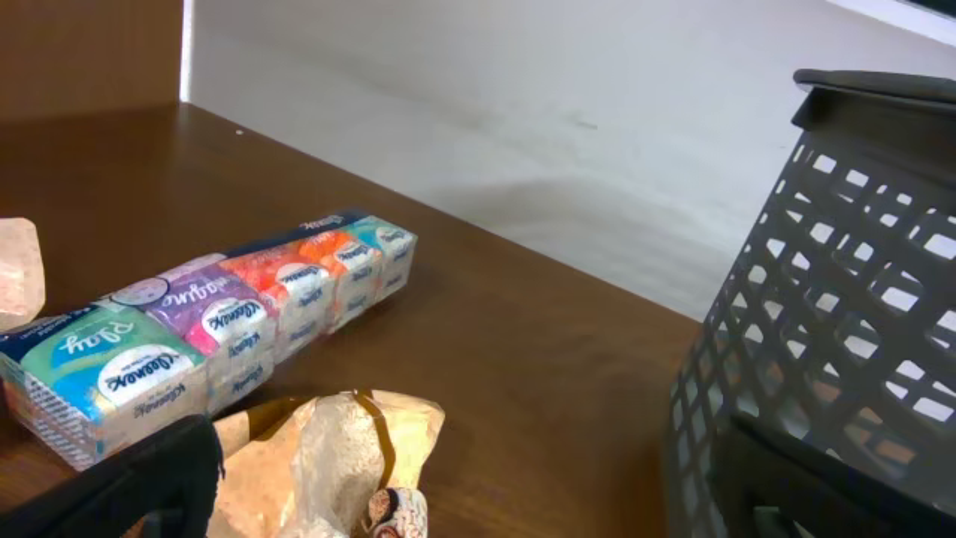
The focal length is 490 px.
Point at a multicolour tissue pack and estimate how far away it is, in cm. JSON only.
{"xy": [154, 357], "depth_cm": 22.6}
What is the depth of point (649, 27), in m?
0.509
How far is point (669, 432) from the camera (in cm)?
36.4
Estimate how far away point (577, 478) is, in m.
0.331
